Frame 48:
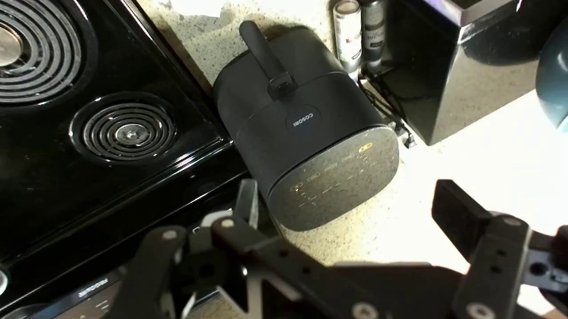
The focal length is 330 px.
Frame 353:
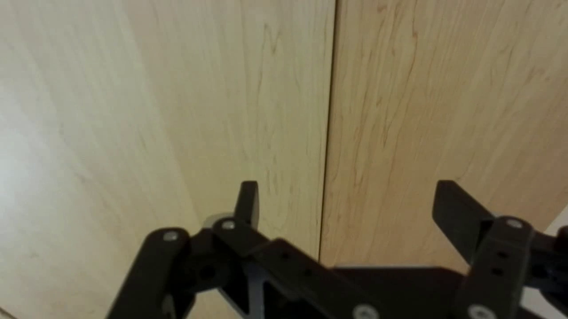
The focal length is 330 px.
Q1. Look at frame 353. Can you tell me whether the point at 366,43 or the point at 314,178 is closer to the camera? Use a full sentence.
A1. Looking at the point at 366,43 and the point at 314,178, what sits nearer the lens is the point at 366,43.

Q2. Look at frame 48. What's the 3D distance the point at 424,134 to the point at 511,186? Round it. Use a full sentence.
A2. The point at 424,134 and the point at 511,186 are 22 cm apart.

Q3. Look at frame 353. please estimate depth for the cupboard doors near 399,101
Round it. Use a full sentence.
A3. The distance between the lens and the cupboard doors near 399,101 is 32 cm.

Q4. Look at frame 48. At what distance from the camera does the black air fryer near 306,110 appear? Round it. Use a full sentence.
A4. The depth at the black air fryer near 306,110 is 50 cm.

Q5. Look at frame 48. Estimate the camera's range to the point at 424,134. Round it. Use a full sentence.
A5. As far as I can tell, the point at 424,134 is 65 cm from the camera.

